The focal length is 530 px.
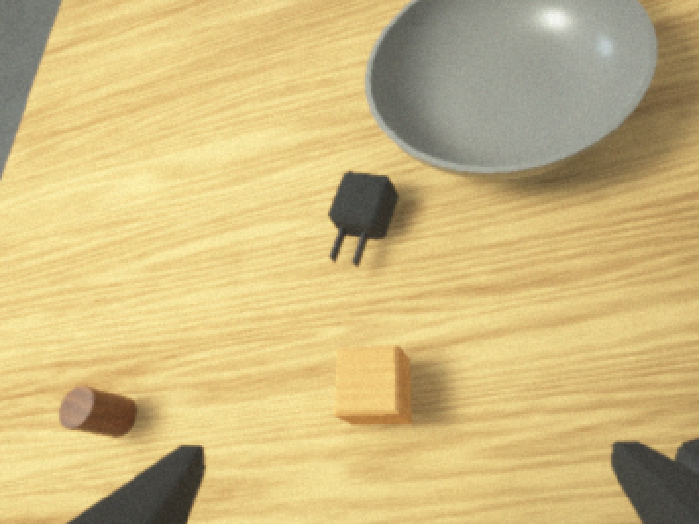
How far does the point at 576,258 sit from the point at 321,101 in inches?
7.00

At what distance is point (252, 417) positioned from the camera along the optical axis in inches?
9.98

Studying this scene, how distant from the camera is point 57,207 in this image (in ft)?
1.17

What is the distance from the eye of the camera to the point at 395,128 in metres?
0.27

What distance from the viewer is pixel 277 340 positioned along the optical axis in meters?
0.27

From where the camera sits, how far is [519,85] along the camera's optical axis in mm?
275

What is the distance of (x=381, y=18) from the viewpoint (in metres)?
0.34

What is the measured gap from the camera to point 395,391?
211 mm

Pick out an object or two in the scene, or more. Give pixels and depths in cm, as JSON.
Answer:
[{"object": "bowl", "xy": [511, 69], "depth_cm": 28.1}, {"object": "cube", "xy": [374, 385], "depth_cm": 21.4}, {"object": "cylinder", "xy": [97, 413], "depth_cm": 24.9}, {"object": "charger", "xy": [362, 210], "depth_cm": 25.4}]

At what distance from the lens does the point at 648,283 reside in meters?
0.22

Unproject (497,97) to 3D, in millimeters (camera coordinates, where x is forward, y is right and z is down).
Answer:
(276, 81, -91)

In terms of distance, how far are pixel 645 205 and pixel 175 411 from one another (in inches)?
9.41

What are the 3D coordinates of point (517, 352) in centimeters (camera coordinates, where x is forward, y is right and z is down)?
(22.7, 7.1, 3.6)

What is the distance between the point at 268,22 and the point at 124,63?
122 mm
